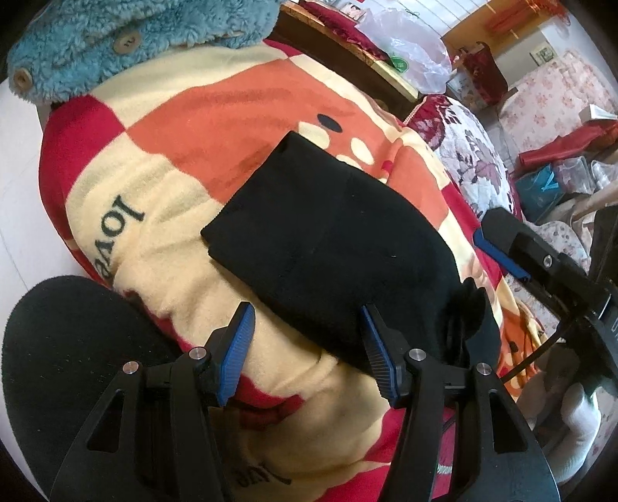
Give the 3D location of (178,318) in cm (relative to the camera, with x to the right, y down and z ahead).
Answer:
(-6.5, 3.4, 10.6)

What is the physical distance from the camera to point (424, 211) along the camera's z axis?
0.250 m

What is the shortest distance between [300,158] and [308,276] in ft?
0.270

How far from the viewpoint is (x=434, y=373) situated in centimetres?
6.3

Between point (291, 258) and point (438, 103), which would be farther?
point (438, 103)

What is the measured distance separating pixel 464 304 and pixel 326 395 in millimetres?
153

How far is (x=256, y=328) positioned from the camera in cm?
12.4

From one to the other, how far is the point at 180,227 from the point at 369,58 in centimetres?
68.3

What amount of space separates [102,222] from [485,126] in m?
1.774

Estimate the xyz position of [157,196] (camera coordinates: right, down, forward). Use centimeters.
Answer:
(-8.8, -3.3, 11.8)

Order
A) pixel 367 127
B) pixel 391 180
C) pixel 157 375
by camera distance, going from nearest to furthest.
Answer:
pixel 157 375
pixel 391 180
pixel 367 127

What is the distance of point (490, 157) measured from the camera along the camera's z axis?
456 mm

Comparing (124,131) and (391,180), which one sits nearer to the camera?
(124,131)

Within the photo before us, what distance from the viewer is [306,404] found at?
11.7cm

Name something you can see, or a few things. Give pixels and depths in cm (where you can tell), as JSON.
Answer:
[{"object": "black pants", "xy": [328, 239], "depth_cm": 13.7}, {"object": "black round cushion", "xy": [69, 348]}]

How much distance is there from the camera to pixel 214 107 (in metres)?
0.160

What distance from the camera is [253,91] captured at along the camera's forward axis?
189mm

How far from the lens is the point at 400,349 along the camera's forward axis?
3.15 inches
